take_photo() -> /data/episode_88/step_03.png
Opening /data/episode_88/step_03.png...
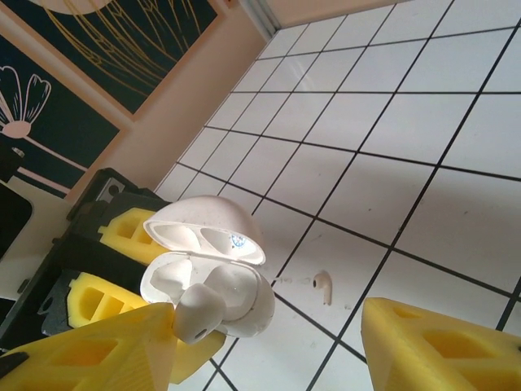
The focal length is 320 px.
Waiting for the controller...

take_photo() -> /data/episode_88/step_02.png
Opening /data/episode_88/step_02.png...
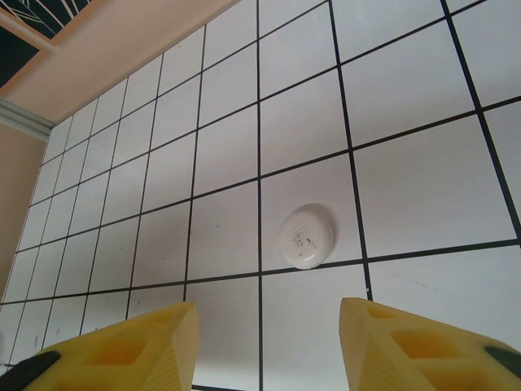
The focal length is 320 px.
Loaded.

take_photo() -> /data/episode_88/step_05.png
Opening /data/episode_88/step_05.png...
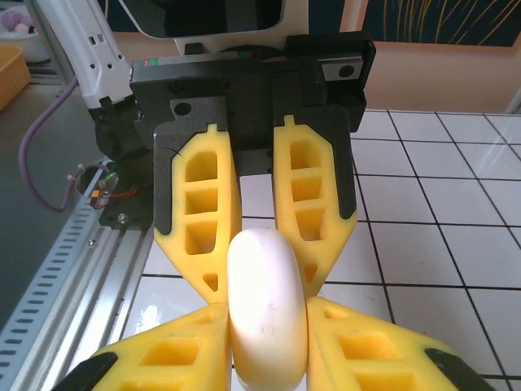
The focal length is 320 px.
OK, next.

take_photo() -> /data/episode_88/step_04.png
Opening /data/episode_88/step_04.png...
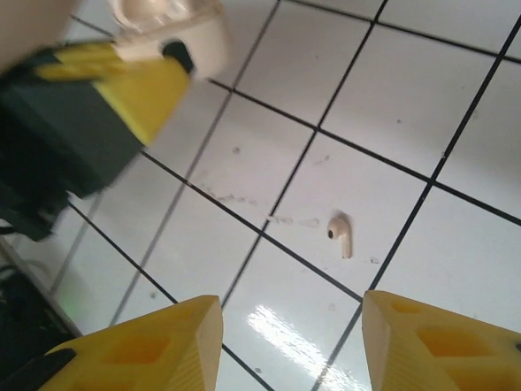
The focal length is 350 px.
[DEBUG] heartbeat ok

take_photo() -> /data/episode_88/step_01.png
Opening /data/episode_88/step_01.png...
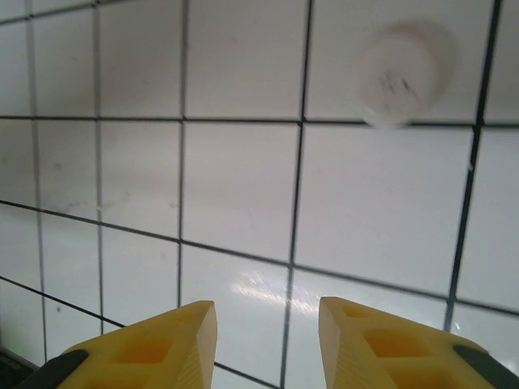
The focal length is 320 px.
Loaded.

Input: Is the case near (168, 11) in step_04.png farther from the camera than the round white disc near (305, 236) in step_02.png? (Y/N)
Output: N.
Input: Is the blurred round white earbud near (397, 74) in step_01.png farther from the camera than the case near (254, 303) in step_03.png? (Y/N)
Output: Y.
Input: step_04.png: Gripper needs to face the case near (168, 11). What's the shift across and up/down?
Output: Left 56 mm, then up 72 mm.
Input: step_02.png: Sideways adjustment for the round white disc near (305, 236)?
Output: Right 35 mm.
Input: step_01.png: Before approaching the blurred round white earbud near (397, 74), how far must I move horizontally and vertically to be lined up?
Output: Right 70 mm, then up 56 mm.
